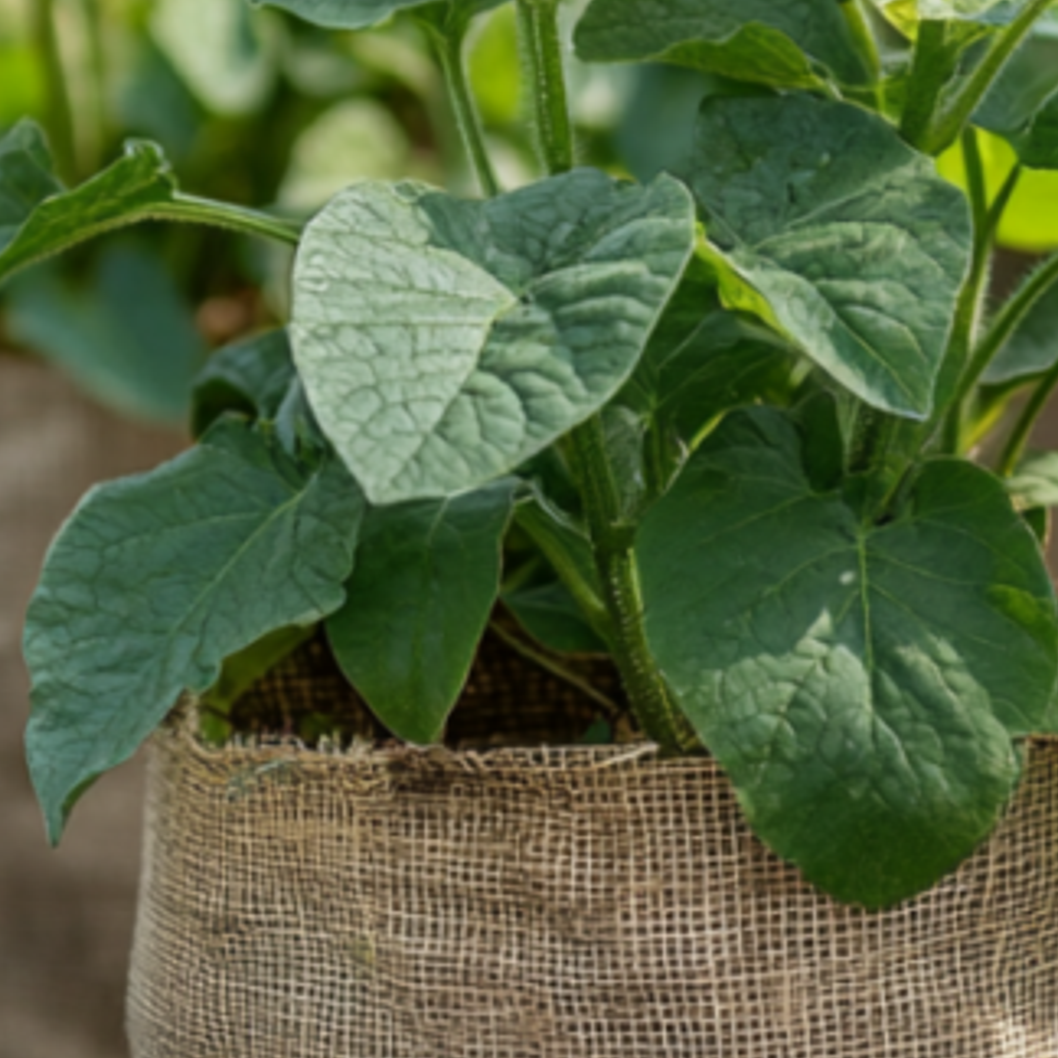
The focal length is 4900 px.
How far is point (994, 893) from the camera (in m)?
1.215
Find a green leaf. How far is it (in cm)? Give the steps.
Pixel: (850, 654)
Endpoints: (720, 429), (968, 853)
Span in the image = sqrt((968 - 720)**2 + (853 - 429)**2) = 491 px
Actual span ~ 11.9 cm
Depth = focal length * actual span / span in the image = 4900 * 11.9 / 491 = 118.8 cm
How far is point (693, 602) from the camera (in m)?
1.187
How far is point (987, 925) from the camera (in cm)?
121.5
